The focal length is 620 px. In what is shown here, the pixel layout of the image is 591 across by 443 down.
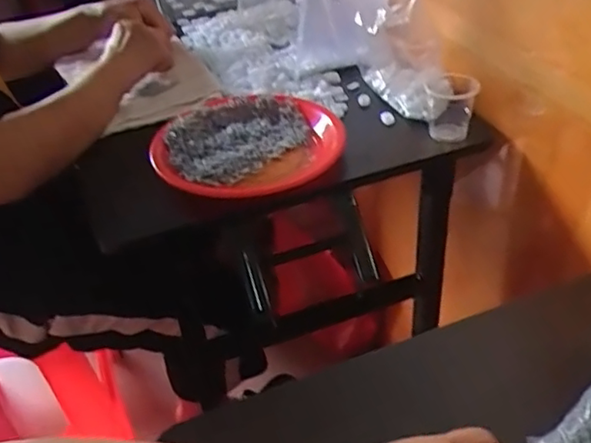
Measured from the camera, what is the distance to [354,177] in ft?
2.413

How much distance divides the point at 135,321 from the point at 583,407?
0.678 m

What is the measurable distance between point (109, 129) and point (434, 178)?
0.457 m

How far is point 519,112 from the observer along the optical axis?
783 mm

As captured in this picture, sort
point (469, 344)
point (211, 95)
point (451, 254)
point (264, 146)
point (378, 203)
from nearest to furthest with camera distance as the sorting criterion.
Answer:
point (469, 344) → point (264, 146) → point (211, 95) → point (451, 254) → point (378, 203)

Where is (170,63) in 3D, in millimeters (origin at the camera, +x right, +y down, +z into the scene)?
(-206, -261, 1019)

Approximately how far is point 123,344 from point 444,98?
1.999 feet

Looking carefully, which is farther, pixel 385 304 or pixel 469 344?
pixel 385 304

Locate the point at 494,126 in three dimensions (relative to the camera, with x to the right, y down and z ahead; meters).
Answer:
(0.249, -0.119, 0.772)

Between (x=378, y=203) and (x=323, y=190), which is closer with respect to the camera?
(x=323, y=190)

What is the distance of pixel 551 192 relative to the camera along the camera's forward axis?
0.796 meters

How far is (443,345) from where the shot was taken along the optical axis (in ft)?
1.731

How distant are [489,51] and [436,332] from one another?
0.477m

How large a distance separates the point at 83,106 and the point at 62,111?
3.0 cm

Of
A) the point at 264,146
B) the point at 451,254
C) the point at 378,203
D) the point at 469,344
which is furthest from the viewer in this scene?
the point at 378,203

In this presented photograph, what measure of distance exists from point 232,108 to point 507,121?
0.370 m

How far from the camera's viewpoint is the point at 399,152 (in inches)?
31.20

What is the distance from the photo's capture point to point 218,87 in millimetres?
933

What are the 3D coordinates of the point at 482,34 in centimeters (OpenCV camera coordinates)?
(25.1, -25.0, 82.6)

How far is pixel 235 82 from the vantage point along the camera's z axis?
0.933 metres

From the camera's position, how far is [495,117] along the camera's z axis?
77.4 cm

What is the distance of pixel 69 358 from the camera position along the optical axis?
109.0 centimetres

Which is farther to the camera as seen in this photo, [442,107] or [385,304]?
[385,304]
